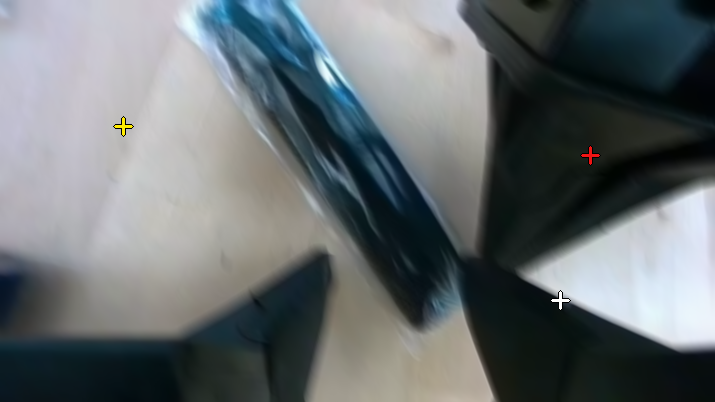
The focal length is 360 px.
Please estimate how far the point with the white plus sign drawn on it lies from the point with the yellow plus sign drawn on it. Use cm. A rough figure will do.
About 12cm.
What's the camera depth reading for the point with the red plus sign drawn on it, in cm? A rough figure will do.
About 8cm.
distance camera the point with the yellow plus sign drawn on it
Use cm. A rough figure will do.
About 10cm.
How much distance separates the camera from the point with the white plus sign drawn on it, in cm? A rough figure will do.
About 7cm.
